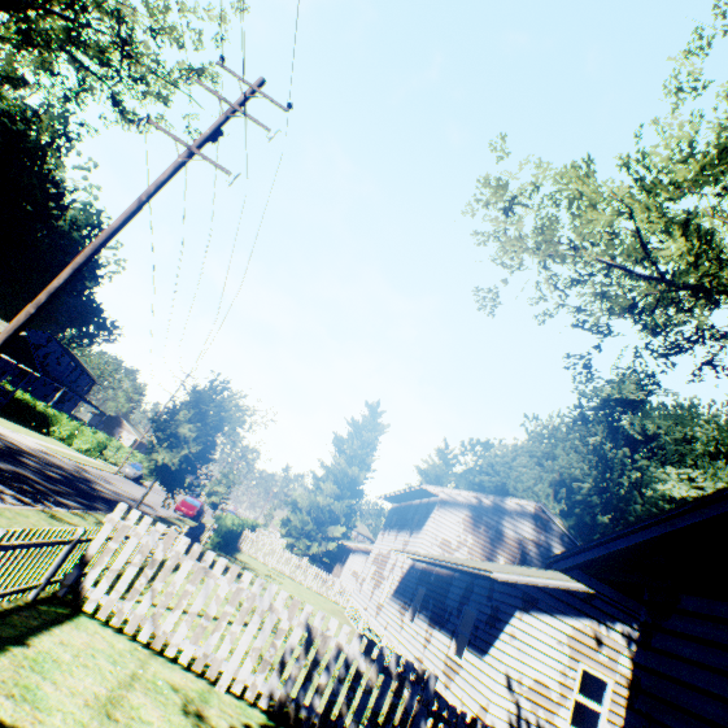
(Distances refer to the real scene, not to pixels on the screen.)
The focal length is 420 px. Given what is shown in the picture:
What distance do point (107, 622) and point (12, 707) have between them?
3667mm

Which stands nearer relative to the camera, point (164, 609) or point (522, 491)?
point (164, 609)

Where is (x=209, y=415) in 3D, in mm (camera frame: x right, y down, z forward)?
(-6755, 2275, 18103)

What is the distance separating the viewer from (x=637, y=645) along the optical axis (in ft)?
16.9

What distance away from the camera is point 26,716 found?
4.61 m

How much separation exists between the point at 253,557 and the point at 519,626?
1041 inches

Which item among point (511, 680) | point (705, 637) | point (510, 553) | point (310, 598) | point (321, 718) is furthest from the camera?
point (310, 598)

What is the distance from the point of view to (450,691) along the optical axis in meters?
12.4

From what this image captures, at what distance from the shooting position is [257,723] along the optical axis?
728cm

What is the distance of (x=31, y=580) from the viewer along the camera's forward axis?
706cm

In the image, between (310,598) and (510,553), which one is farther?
(310,598)

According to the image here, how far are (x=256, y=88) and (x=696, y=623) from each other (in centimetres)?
1304

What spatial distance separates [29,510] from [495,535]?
20.1 metres

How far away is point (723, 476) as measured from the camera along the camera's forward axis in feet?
93.4

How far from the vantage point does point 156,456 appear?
54.8 ft

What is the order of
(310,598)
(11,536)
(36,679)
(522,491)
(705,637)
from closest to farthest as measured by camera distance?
(705,637), (36,679), (11,536), (310,598), (522,491)

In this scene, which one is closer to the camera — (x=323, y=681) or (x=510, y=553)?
(x=323, y=681)

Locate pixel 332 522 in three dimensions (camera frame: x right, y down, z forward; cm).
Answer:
(-366, 1863, 4867)

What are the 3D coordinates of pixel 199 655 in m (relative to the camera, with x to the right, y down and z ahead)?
(-3.13, 5.55, 7.82)

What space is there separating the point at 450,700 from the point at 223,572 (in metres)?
11.9

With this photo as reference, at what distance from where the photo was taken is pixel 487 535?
21994mm

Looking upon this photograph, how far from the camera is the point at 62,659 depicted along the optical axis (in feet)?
19.8

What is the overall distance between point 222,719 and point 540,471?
37.2m
